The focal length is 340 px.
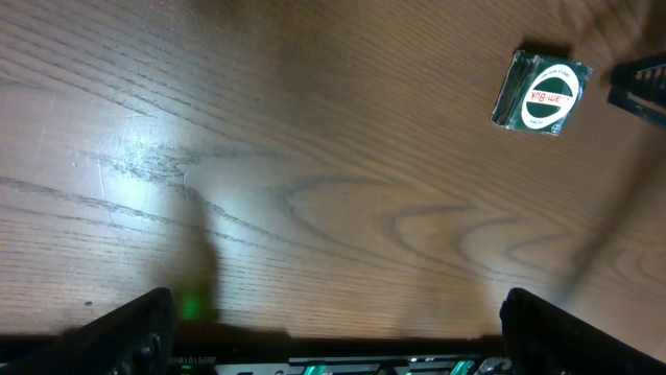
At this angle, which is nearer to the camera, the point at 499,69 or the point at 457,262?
the point at 499,69

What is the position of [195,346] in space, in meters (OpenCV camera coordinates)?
(-0.130, 0.151, 0.320)

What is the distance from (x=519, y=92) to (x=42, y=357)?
0.328m

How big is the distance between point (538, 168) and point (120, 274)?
41.2cm

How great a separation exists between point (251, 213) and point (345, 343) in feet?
0.722

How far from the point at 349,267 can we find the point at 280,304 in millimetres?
77

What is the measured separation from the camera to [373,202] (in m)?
0.311

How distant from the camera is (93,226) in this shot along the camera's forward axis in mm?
237

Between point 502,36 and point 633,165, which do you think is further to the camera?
point 633,165

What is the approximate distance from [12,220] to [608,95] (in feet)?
1.721

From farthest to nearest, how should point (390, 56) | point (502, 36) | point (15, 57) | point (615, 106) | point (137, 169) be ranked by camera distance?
point (615, 106)
point (502, 36)
point (390, 56)
point (137, 169)
point (15, 57)

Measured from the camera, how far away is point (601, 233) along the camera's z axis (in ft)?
1.565

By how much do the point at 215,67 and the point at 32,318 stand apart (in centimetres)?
23.5

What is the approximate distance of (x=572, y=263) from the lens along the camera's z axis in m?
0.489

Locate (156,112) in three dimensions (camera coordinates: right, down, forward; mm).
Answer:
(-113, -48, 217)

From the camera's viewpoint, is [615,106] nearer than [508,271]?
Yes

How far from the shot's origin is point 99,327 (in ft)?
0.235

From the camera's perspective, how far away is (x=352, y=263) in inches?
13.39

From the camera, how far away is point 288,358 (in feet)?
1.183

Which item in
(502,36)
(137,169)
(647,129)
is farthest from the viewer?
(647,129)

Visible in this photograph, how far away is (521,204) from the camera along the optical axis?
0.385 meters

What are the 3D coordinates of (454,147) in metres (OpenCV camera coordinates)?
(0.112, -0.037, 0.313)

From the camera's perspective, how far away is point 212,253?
281mm
